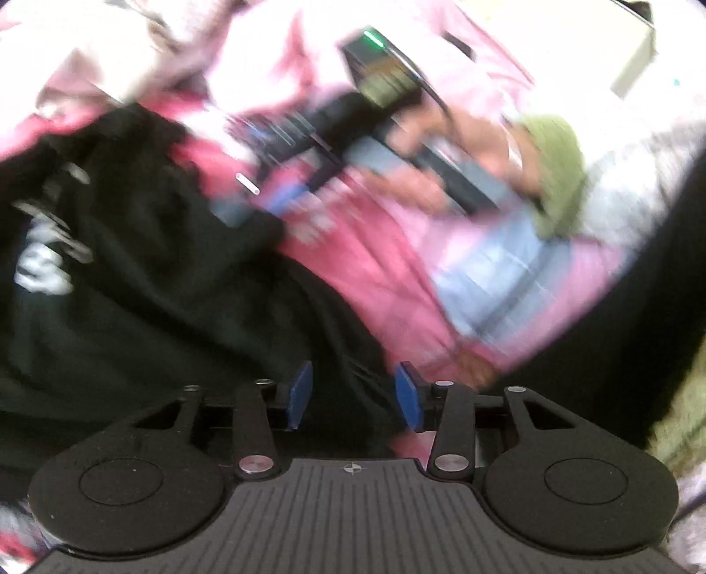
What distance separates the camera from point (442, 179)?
246mm

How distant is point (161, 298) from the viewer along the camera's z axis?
0.657 ft

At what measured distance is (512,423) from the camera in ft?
0.241

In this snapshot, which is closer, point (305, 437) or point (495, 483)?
point (495, 483)

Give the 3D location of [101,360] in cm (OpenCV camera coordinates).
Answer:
(-15.2, 4.2, 15.4)

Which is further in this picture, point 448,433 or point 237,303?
point 237,303

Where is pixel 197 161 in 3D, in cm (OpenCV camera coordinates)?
(-16.7, -13.8, 30.8)

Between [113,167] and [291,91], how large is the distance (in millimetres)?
287

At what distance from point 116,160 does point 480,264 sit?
0.394m

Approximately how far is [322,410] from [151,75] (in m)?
0.455

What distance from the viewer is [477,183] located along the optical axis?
0.245 m

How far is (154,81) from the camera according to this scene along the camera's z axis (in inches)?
12.76

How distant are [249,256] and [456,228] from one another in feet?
0.726

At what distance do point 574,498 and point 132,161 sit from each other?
37.2 cm

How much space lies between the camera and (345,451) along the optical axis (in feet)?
0.673

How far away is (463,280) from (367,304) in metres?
0.124

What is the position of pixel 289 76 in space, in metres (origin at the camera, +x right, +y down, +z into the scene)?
(-0.093, -0.312, 0.404)

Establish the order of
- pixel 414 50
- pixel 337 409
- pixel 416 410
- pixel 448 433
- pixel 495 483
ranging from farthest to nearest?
pixel 414 50 → pixel 337 409 → pixel 416 410 → pixel 448 433 → pixel 495 483

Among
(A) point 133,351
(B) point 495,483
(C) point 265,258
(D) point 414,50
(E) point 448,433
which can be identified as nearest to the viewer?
(B) point 495,483

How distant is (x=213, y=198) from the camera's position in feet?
0.882

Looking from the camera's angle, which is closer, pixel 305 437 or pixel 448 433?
pixel 448 433

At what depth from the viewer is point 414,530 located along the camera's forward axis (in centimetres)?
4.2

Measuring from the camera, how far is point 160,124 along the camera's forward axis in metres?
0.306
